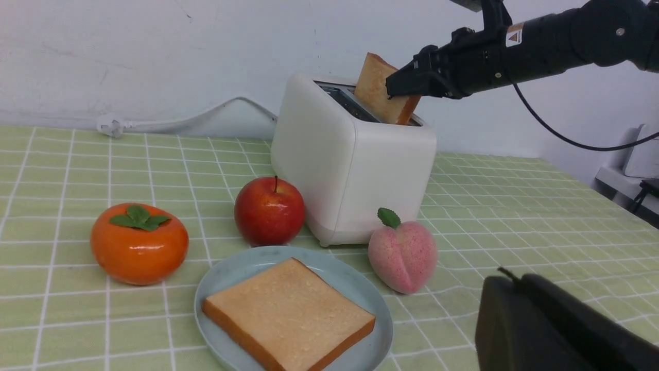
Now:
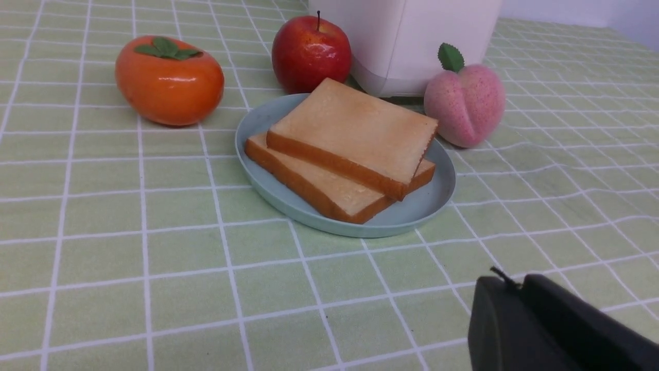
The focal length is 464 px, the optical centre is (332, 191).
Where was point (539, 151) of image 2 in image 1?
[472, 293]
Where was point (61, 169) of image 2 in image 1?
[32, 336]
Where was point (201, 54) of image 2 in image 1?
[169, 221]
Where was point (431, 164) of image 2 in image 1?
[371, 316]
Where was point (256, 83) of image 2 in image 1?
[219, 232]
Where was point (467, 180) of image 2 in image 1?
[406, 328]
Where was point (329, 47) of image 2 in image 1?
[284, 207]
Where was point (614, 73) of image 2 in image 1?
[543, 206]
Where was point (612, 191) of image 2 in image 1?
hidden
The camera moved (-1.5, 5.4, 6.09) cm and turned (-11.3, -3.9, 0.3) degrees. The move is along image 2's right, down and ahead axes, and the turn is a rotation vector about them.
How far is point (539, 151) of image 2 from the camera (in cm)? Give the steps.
Match in image 1: (472, 293)
Lens distortion: small
Without the rotation = (472, 293) rotated by (11.3, 3.9, -0.3) degrees = (504, 200)
Shift in y = 200 - 151 = 49 px
Pixels from centre = 200 - 191 = 9 px
Depth = (focal length × move down - pixels from centre × move ahead) / shift = (464 × 5.4 - 9 × 6.09) / 49 = (2505.6 - 54.81) / 49 = 2450.79 / 49 = 50.0 cm
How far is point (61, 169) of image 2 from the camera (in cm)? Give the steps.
Match in image 1: (32, 336)
Lens distortion: small
Without the rotation = (32, 336) rotated by (11.3, 3.9, -0.3) degrees = (86, 238)
Shift in y = 238 - 169 = 69 px
Pixels from centre = 238 - 191 = 47 px
Depth = (focal length × move down - pixels from centre × move ahead) / shift = (464 × 5.4 - 47 × 6.09) / 69 = (2505.6 - 286.23) / 69 = 2219.37 / 69 = 32.2 cm
